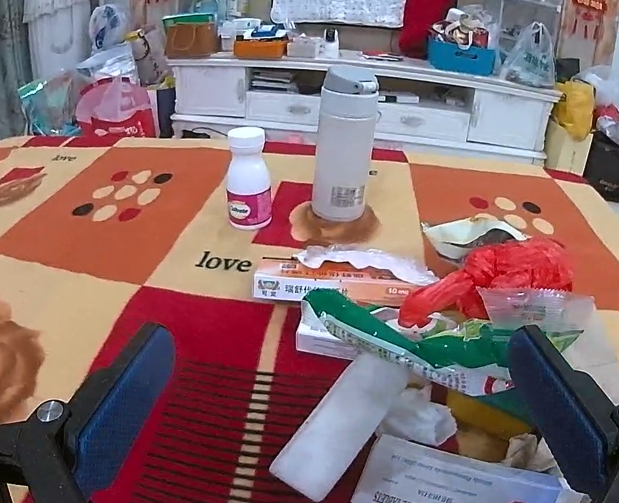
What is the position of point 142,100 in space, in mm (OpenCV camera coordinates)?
(-763, -659, 1591)

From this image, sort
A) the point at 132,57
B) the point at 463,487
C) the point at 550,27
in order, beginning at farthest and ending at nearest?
the point at 132,57 > the point at 550,27 > the point at 463,487

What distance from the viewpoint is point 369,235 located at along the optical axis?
1.433 feet

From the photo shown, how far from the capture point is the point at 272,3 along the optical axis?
187.4 centimetres

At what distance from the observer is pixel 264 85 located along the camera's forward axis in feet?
6.04

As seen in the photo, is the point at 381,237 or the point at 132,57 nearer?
the point at 381,237

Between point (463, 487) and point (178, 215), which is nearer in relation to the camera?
point (463, 487)

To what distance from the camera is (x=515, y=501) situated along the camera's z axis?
161mm

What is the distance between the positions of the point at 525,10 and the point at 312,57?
1.06 m

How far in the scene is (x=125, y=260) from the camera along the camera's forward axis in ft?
1.26

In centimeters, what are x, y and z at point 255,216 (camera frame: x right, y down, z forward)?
(-6.0, -3.7, 43.3)

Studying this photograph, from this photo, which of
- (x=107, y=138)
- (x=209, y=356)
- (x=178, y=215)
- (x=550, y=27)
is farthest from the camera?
(x=550, y=27)

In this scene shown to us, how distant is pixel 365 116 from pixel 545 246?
9.11 inches

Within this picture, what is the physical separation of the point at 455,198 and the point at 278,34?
4.921ft

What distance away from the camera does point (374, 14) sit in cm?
177.3

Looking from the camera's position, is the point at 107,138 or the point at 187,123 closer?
the point at 107,138

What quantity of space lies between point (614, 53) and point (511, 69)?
801mm

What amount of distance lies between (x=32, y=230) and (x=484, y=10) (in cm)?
202.1

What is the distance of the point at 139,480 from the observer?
0.20 metres

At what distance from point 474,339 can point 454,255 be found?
17.1 centimetres

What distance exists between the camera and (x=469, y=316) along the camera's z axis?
230 millimetres

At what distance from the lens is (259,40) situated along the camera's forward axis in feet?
5.35

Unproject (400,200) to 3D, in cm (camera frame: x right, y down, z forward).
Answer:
(11.6, -6.6, 50.1)
